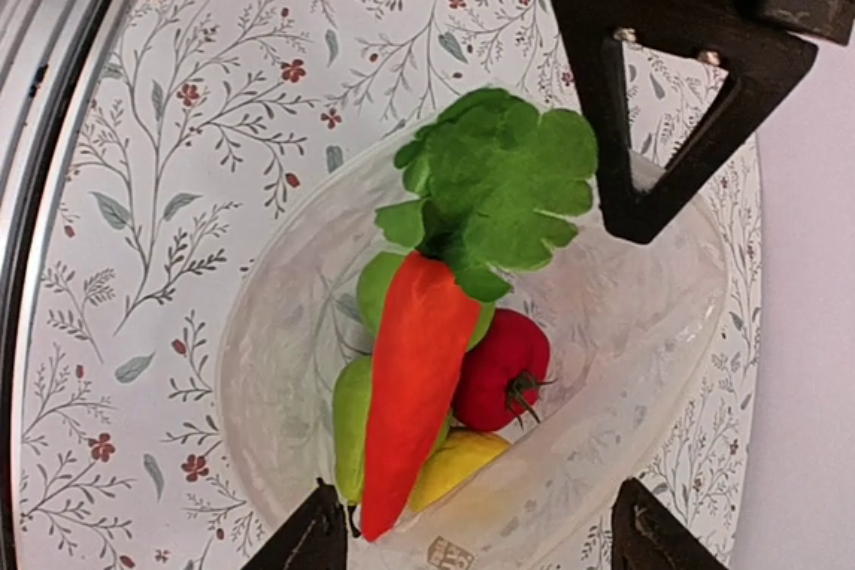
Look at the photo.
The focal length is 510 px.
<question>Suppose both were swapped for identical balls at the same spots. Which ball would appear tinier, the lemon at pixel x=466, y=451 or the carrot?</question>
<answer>the lemon</answer>
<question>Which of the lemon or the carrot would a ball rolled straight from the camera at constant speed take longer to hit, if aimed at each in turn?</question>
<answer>the lemon</answer>
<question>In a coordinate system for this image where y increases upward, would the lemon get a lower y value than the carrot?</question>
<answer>yes</answer>
